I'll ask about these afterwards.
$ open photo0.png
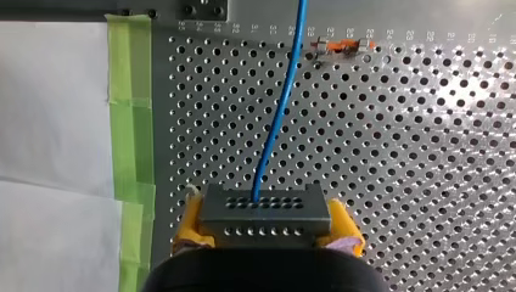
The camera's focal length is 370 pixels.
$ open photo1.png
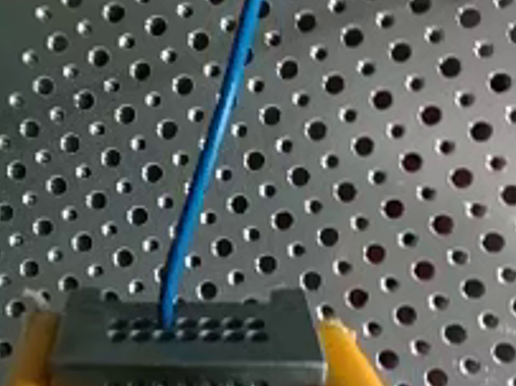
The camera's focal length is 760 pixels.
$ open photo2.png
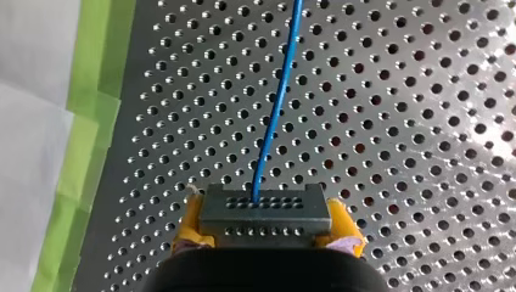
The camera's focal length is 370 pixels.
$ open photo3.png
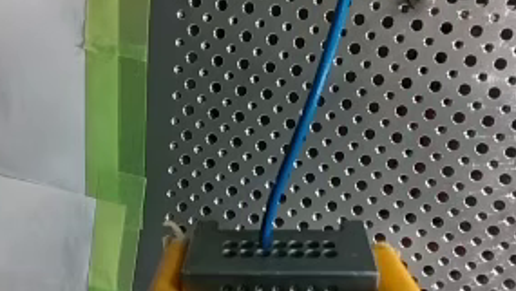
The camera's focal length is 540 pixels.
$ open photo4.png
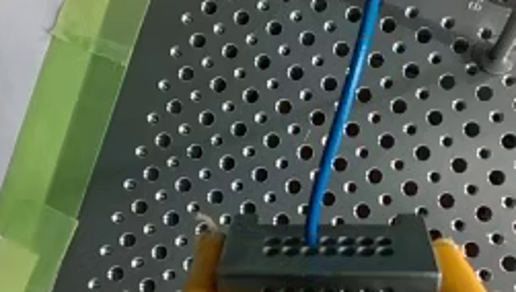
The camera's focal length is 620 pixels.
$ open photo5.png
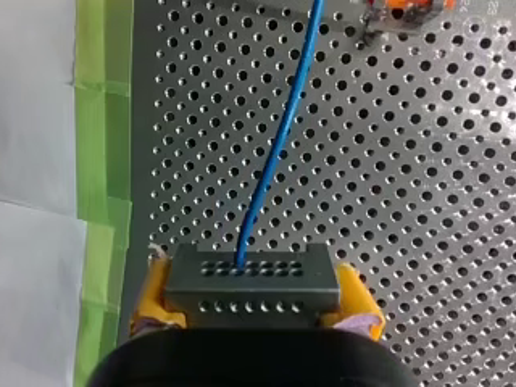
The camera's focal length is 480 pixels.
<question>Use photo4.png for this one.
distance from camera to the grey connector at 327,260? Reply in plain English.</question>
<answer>It's roughly 4.7 inches from the lens.</answer>
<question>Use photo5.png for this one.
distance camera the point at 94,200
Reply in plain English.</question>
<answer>Around 17.4 inches.</answer>
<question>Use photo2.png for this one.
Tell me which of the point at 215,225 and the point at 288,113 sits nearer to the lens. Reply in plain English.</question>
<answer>That's the point at 215,225.</answer>
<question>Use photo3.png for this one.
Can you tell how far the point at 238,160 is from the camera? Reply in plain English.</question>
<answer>Close to 16.8 inches.</answer>
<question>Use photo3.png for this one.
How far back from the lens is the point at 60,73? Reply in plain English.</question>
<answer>Looks like 17.4 inches.</answer>
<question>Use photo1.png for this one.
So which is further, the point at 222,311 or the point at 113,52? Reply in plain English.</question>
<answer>The point at 113,52.</answer>
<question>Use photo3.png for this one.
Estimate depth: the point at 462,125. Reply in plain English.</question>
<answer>15.4 inches or so.</answer>
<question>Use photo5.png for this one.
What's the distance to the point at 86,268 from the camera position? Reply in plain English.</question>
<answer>I'd say 18.1 inches.</answer>
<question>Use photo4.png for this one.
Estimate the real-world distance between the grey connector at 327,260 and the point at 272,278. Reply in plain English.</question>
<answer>Around 0.5 inches, point to point.</answer>
